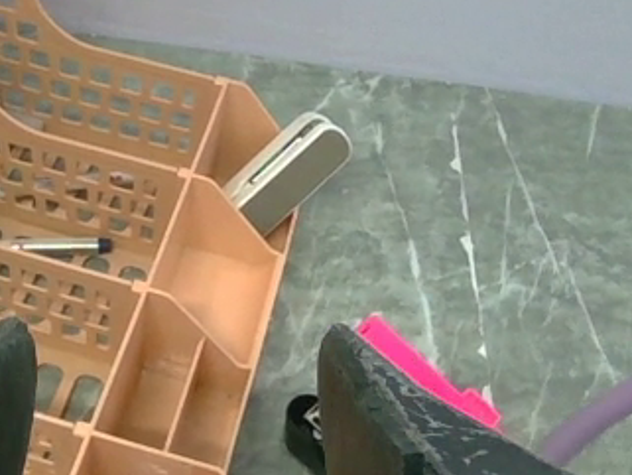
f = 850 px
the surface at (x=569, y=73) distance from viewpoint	0.699 m
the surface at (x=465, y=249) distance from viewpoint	0.588 m
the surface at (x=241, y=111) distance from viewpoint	0.527 m
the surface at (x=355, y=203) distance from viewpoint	0.594 m
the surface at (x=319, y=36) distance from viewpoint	0.670 m
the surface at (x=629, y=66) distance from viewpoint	0.693 m
